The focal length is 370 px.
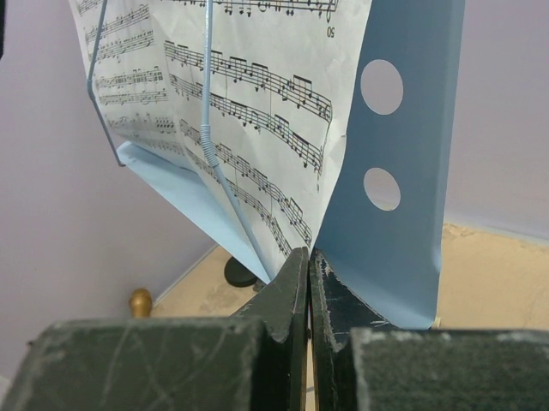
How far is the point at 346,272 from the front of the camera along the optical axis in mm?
166

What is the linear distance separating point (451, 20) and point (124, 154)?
37.2 cm

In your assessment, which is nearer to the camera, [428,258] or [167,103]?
[428,258]

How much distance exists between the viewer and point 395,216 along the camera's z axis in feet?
0.454

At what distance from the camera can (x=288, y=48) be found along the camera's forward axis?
131mm

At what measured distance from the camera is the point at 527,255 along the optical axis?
0.682 meters

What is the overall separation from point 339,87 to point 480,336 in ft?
0.302

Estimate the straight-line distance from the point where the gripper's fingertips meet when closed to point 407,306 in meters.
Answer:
0.046

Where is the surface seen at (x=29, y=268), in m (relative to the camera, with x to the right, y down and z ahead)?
(-0.468, 0.122, 0.758)

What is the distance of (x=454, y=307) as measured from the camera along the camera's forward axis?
651 mm

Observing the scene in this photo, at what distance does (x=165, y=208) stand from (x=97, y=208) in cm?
15.7

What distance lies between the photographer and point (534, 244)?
0.695 metres

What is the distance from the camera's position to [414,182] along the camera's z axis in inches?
5.01

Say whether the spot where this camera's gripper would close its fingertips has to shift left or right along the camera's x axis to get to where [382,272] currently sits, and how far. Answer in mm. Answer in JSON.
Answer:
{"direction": "right", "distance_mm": 33}

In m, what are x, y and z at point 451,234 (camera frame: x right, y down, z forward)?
(0.391, 0.063, 0.786)

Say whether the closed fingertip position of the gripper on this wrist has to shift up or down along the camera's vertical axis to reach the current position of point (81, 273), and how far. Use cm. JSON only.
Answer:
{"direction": "down", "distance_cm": 11.7}

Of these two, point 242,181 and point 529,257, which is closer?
point 242,181

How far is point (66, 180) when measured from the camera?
2.529 feet

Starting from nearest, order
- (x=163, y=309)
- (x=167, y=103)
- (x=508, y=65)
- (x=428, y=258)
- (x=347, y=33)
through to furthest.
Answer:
(x=347, y=33), (x=428, y=258), (x=167, y=103), (x=508, y=65), (x=163, y=309)

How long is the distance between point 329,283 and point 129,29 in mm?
268

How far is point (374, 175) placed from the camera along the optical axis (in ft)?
0.455

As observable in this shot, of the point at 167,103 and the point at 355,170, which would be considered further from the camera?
the point at 167,103

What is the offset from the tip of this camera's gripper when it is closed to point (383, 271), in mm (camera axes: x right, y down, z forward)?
(33, 0, 7)

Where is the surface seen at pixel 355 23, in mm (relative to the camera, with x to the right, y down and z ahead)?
(22, -50, 101)

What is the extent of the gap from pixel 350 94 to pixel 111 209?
2.719 feet

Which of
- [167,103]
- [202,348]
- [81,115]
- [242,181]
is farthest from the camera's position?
[81,115]

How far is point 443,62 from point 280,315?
0.276 ft
